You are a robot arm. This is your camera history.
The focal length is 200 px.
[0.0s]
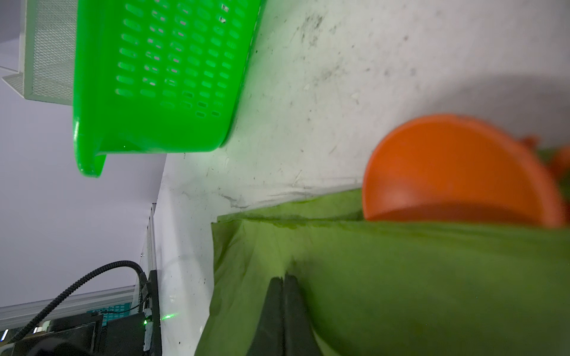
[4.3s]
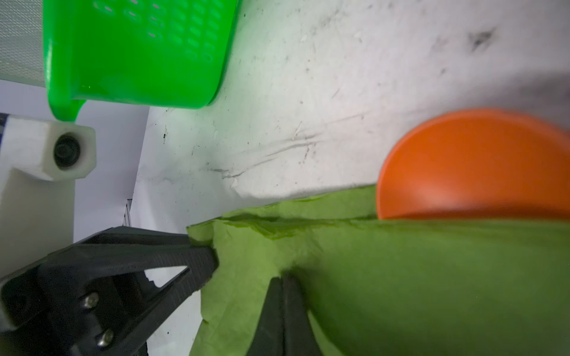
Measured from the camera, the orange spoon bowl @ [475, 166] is 4.9 centimetres away.
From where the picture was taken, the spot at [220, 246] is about 13.0 centimetres away.
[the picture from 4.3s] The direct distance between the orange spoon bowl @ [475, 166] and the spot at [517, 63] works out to 2.9 centimetres.
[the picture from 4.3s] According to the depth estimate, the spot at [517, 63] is 5.2 centimetres from the camera.
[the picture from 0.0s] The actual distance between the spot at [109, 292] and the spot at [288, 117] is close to 81.0 centimetres.
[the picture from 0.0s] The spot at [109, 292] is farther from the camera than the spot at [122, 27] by 49.8 centimetres.
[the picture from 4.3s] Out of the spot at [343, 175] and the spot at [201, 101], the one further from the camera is the spot at [201, 101].
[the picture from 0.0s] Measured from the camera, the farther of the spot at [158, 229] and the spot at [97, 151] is the spot at [158, 229].
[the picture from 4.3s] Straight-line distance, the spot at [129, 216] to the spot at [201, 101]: 44.3 centimetres.
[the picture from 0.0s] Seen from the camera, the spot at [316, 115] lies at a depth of 10.2 centimetres.
